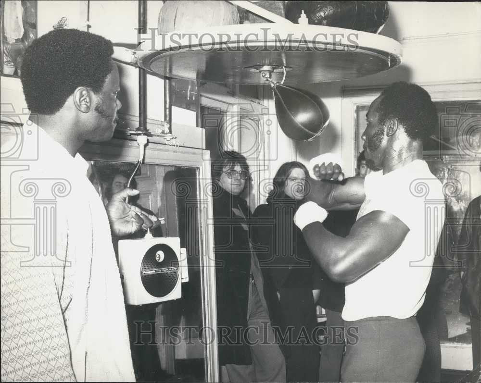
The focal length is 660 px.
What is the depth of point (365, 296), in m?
2.497
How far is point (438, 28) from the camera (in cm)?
294.4
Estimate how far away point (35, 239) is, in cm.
205.2
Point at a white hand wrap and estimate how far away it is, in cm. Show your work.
Location: (309, 214)
Edge pixels: (294, 220), (325, 209)
Size in pixels = √((325 − 294)² + (220 − 209)²) = 33 px
Actual size ≈ 12.3 cm
Distance = focal length × actual size ÷ size in pixels = 660 × 12.3 ÷ 33 = 246.0 cm
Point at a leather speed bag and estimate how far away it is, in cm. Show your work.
Location: (299, 112)
Edge pixels: (273, 85), (320, 133)
Size in pixels = √((320 − 273)² + (133 − 85)²) = 67 px
Actual size ≈ 23.6 cm
Distance = focal length × actual size ÷ size in pixels = 660 × 23.6 ÷ 67 = 232.5 cm
